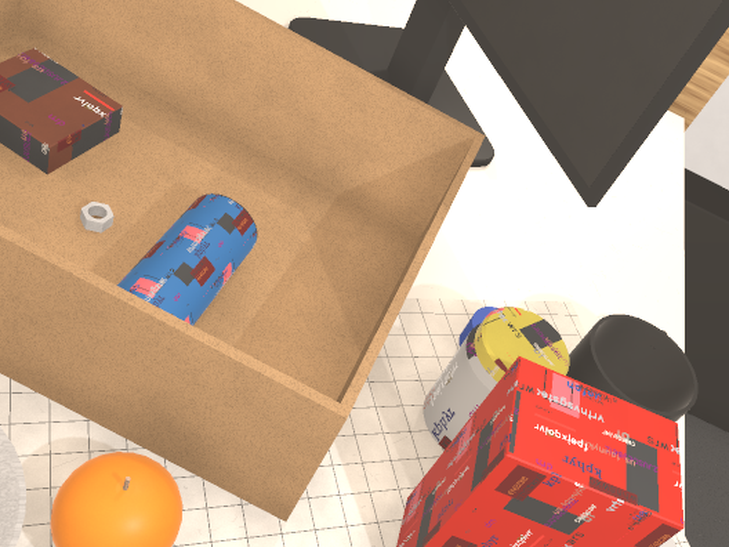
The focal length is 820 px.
sensor-to-box located at (37,109) distance: 24.3 inches
the nut located at (100,212) distance from the box located at (37,109): 3.6 inches
the nut located at (100,212) depth from viewpoint: 23.7 inches
the spot at (530,91) distance from viewpoint: 25.2 inches
3D distance between the spot at (134,217) and the spot at (430,79): 13.4 inches
depth reading for the spot at (430,79): 31.9 inches
the spot at (287,202) or the spot at (180,399) in front: the spot at (180,399)
the spot at (287,202) to the spot at (396,76) straight line: 9.2 inches
